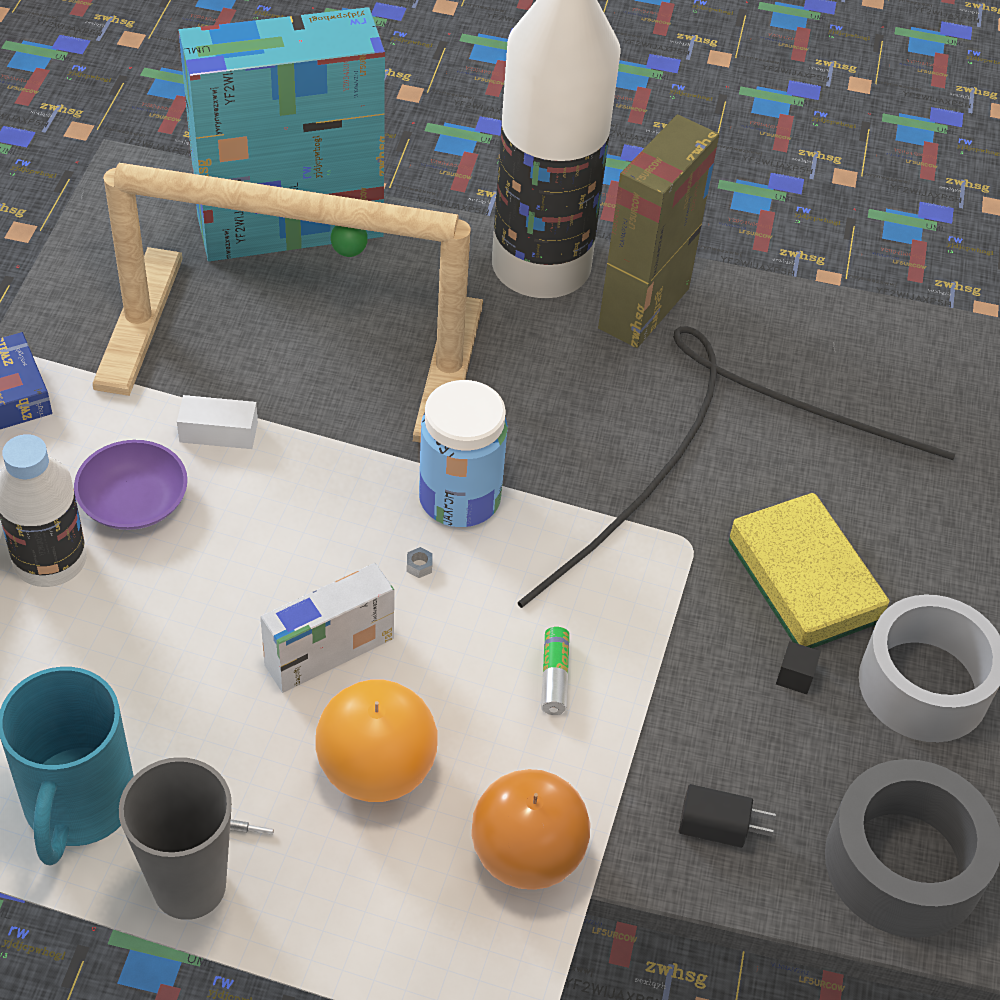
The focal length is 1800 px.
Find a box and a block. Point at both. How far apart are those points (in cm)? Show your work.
Box: at (656, 229), depth: about 141.6 cm
Block: at (217, 422), depth: about 141.2 cm
Offset in the image plane: about 37.6 cm
Depth offset = 141.6 - 141.2 = 0.4 cm
Total distance = sqrt(offset in the image plane^2 + depth offset^2) = sqrt(37.6^2 + 0.4^2) = 37.6 cm
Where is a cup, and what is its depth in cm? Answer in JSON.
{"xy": [179, 823], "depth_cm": 117.9}
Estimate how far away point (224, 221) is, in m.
1.526
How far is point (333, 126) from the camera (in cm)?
147.7
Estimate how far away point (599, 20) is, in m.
1.367
